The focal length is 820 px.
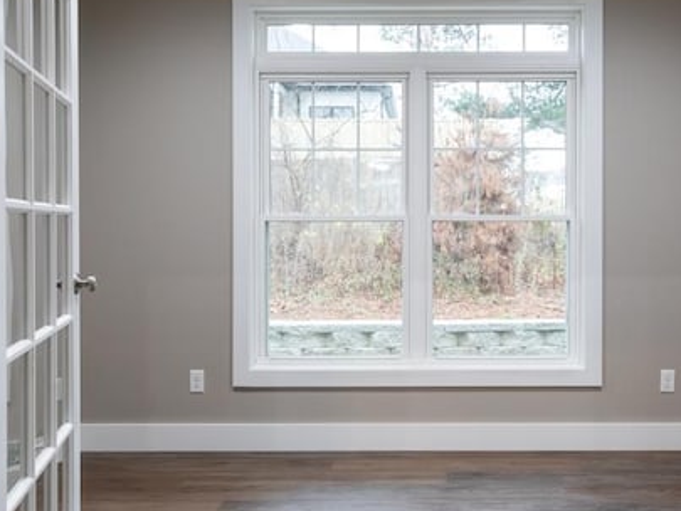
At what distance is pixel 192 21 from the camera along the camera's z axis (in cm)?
420

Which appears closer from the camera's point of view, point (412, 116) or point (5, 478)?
point (5, 478)

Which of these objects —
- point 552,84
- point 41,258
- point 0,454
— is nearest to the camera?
point 0,454

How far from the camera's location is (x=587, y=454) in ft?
13.3

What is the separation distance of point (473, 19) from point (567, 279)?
4.71 feet

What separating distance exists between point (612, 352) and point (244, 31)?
2475 mm

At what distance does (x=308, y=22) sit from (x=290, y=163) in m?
0.74

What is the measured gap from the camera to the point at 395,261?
14.1 feet

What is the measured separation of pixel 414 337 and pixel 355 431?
22.1 inches

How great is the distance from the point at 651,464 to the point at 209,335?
227 cm

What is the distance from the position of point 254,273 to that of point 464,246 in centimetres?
110

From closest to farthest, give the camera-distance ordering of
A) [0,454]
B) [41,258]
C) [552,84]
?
1. [0,454]
2. [41,258]
3. [552,84]

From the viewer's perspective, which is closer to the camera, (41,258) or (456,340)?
(41,258)

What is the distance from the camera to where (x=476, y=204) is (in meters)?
4.24

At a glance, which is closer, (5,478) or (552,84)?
(5,478)

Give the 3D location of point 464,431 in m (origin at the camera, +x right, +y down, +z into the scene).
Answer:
(0.63, 0.89, 4.16)

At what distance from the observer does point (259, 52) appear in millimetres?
4244

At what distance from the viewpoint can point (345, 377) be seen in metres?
4.21

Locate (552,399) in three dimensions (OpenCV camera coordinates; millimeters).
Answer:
(1078, 732, 4138)

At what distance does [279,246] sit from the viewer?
434 centimetres

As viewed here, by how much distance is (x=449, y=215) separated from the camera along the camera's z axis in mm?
4226

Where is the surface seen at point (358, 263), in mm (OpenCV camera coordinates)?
(99, 39, 4306)

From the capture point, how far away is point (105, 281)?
4.29 metres
